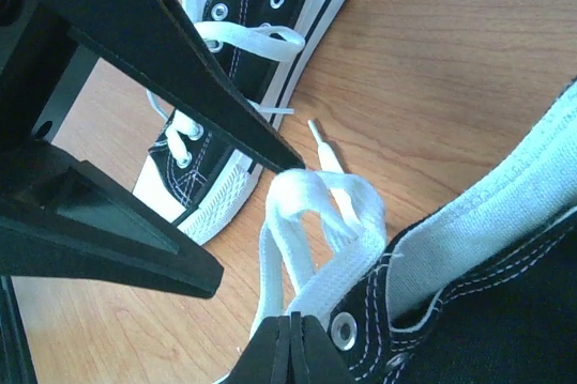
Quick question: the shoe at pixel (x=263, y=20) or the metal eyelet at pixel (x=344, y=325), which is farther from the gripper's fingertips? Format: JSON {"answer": "shoe"}
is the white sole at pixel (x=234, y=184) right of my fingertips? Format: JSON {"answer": false}
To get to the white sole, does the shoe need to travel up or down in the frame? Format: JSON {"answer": "down"}
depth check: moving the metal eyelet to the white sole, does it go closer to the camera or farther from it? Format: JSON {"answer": "farther"}
